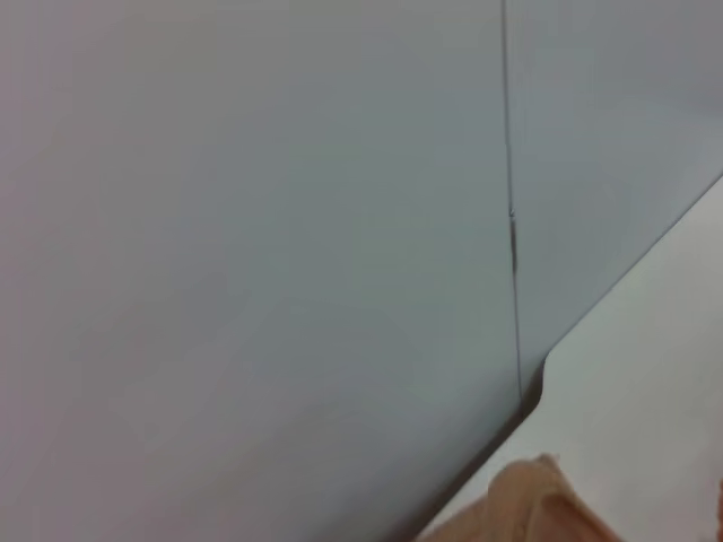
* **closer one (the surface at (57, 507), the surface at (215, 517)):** the surface at (57, 507)
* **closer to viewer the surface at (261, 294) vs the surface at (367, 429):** the surface at (261, 294)
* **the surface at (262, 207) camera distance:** 320mm
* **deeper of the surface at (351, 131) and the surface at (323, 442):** the surface at (323, 442)
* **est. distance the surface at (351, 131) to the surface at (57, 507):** 222mm
